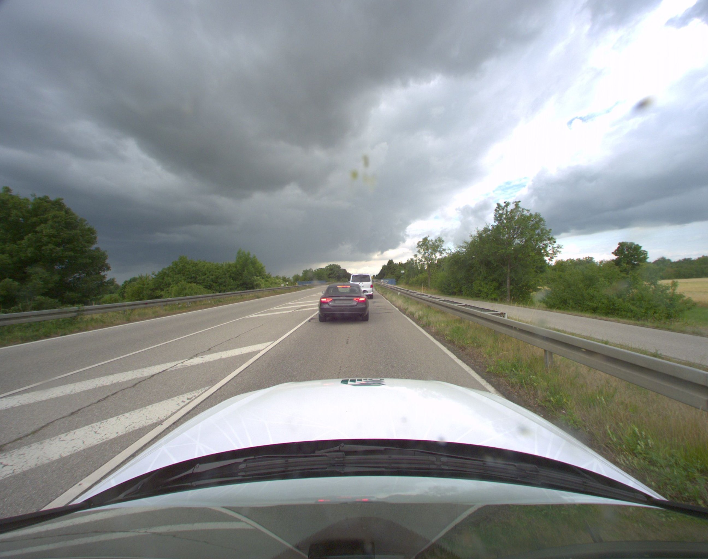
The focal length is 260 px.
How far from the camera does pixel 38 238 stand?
16.0 m

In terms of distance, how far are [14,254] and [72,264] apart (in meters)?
4.00

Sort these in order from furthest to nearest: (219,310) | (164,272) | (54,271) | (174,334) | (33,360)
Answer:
1. (164,272)
2. (54,271)
3. (219,310)
4. (174,334)
5. (33,360)

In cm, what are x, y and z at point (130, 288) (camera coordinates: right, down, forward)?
(-3537, 155, 4107)

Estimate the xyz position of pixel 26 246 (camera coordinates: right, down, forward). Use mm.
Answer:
(-19688, -1819, 15670)

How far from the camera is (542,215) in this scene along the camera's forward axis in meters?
14.8

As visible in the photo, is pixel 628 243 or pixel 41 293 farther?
pixel 628 243

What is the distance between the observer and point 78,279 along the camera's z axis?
19.5m

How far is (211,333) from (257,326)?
1.45 metres

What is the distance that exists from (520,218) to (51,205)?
95.8 feet

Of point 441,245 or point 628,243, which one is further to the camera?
point 628,243

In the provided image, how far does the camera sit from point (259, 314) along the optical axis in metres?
12.1

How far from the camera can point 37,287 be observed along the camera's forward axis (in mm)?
15683

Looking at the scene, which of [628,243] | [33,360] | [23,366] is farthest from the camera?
[628,243]

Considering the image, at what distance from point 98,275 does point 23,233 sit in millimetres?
4288

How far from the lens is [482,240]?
54.2 feet

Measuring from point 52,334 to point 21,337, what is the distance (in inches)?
25.8

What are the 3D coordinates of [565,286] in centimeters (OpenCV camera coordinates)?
(974, 38, 1248)

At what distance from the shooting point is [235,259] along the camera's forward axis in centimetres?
2996

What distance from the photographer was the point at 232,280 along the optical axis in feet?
91.7

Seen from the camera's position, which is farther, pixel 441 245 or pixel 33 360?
pixel 441 245

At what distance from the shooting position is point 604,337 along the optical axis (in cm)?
622

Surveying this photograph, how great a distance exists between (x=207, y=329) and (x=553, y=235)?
17.0 metres
